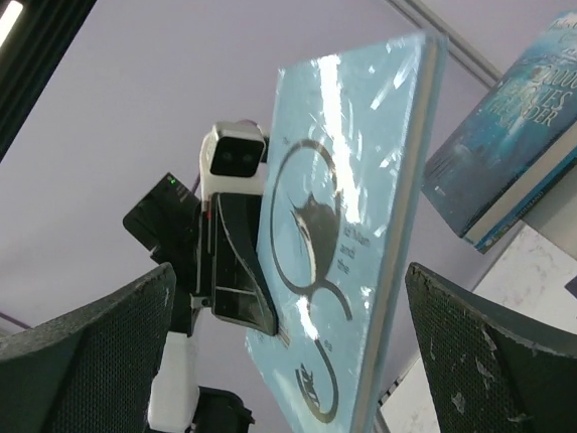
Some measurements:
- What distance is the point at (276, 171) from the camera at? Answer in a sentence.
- The point at (276, 171) sits about 27.4 centimeters away.
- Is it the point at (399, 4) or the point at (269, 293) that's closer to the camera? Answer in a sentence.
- Pretty sure it's the point at (269, 293).
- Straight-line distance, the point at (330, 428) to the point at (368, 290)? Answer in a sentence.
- They're about 7.8 centimeters apart.
